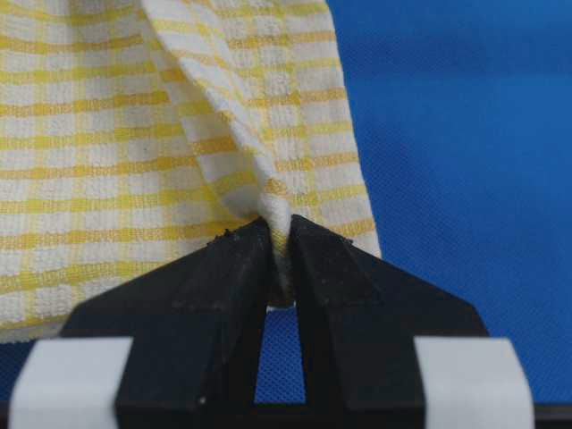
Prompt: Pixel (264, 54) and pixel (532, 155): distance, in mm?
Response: 110 mm

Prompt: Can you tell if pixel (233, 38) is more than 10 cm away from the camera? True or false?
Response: true

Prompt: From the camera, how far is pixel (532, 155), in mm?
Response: 222 mm

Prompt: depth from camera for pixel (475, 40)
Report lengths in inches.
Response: 9.2 in

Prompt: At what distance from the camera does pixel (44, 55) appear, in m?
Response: 0.197 m

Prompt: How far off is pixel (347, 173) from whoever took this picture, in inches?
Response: 7.7 in

